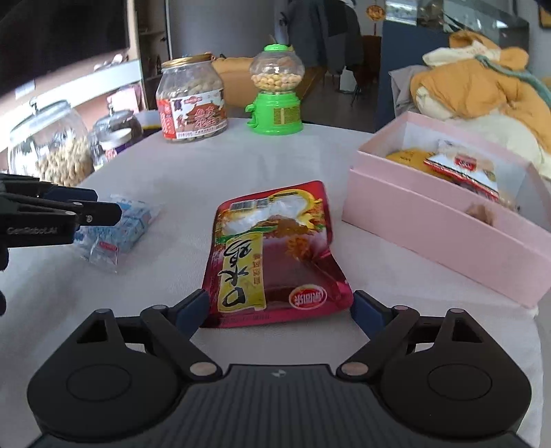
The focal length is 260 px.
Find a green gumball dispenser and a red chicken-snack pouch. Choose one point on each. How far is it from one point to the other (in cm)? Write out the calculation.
Green gumball dispenser: at (277, 90), depth ≈ 34.9 cm
Red chicken-snack pouch: at (276, 252), depth ≈ 16.9 cm
Gap across the image ≈ 23.0 cm
Depth gap = 34.9 − 16.9 = 18.0 cm
Distance = √(gap across the image² + depth gap²) = √(23.0² + 18.0²) = 29.2 cm
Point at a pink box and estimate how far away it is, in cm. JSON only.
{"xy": [447, 234], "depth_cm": 15.9}
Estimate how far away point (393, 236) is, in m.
0.193
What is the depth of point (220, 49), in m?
2.850
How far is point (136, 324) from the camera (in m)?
0.076
